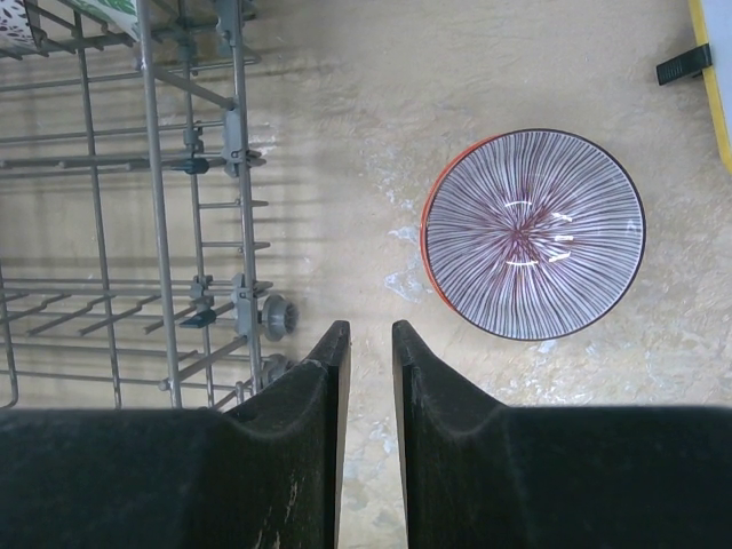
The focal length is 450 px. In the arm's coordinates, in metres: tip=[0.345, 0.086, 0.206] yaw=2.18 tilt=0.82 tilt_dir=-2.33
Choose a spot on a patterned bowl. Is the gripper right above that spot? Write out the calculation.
Patterned bowl: at (534, 217)
Going straight down, the gripper lands at: (429, 277)
Offset right in the image ≈ 0.069 m
Offset up in the image ≈ 0.041 m
Image right, in the arm's axes = (cos(yaw), sin(yaw)) = (cos(2.18), sin(2.18)) = (-0.572, 0.820)
Image up, in the arm's axes = (-sin(yaw), cos(yaw)) = (-0.820, -0.572)
Move = offset right * image right + offset up * image up = 0.069 * (-0.572, 0.820) + 0.041 * (-0.820, -0.572) = (-0.073, 0.033) m
Target = tip + move = (0.345, 0.086) + (-0.073, 0.033) = (0.272, 0.119) m
Length of the move = sqrt((-0.073)^2 + 0.033^2) = 0.080 m
Lined up (within 0.02 m)? 0.080 >= 0.02, so no
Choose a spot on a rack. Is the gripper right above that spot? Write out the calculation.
Rack: at (52, 315)
Going straight down, the gripper lands at: (429, 277)
Offset right in the image ≈ -0.352 m
Offset up in the image ≈ -0.038 m
Image right, in the arm's axes = (cos(yaw), sin(yaw)) = (cos(2.18), sin(2.18)) = (-0.572, 0.820)
Image up, in the arm's axes = (-sin(yaw), cos(yaw)) = (-0.820, -0.572)
Move = offset right * image right + offset up * image up = -0.352 * (-0.572, 0.820) + (-0.038) * (-0.820, -0.572) = (0.233, -0.267) m
Target = tip + move = (0.345, 0.086) + (0.233, -0.267) = (0.578, -0.181) m
Length of the move = sqrt(0.233^2 + (-0.267)^2) = 0.354 m
Lined up (within 0.02 m)? 0.354 >= 0.02, so no
